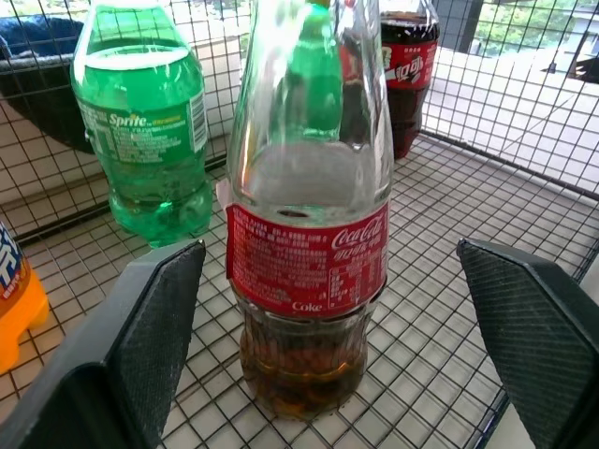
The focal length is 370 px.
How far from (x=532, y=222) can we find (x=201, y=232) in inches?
9.35

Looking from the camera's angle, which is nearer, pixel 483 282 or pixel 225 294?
pixel 483 282

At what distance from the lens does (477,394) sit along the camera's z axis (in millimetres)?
169

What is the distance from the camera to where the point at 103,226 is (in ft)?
0.819

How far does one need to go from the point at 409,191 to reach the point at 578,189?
0.138 meters

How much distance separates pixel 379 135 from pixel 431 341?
13.3 centimetres

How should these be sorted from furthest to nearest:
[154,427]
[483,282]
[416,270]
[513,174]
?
[513,174]
[416,270]
[483,282]
[154,427]

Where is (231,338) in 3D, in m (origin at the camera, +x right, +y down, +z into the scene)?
(-0.035, 0.057, 0.189)

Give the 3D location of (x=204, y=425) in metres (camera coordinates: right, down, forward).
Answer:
(-0.041, 0.084, 0.156)

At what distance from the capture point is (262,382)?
0.148 m

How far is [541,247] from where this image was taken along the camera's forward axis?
0.815 ft

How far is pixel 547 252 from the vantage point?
0.804 ft

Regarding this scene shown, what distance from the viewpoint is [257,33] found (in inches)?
3.61

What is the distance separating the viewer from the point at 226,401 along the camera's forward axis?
0.164 meters

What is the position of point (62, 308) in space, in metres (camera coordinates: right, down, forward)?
(-0.130, 0.044, 0.199)

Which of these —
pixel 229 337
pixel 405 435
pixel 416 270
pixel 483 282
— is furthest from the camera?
pixel 416 270

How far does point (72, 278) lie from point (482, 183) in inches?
12.21

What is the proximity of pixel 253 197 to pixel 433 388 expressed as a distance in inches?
5.26

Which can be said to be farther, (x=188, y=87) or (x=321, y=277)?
(x=188, y=87)

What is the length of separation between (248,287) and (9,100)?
0.688 ft

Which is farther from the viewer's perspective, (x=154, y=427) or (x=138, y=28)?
(x=138, y=28)

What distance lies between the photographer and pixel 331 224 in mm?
99

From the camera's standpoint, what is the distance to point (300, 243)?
0.327ft
